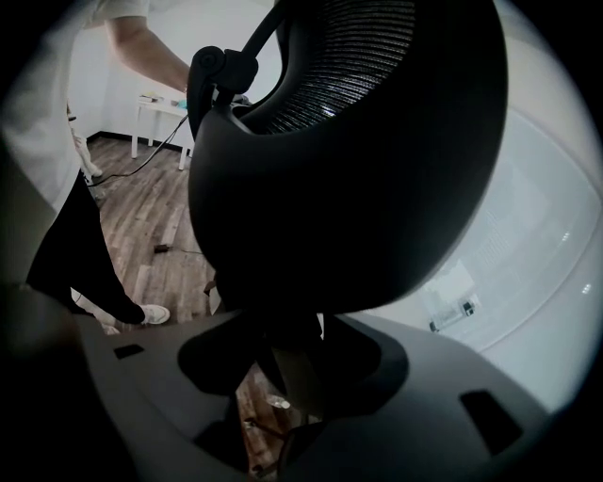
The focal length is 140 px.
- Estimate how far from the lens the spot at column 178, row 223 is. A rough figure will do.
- 42 inches.
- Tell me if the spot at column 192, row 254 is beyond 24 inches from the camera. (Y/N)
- Y.
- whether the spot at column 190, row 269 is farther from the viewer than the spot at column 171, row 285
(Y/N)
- Y.
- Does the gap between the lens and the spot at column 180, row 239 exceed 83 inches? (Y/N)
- N.
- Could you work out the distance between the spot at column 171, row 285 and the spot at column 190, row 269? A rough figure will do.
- 8 inches.
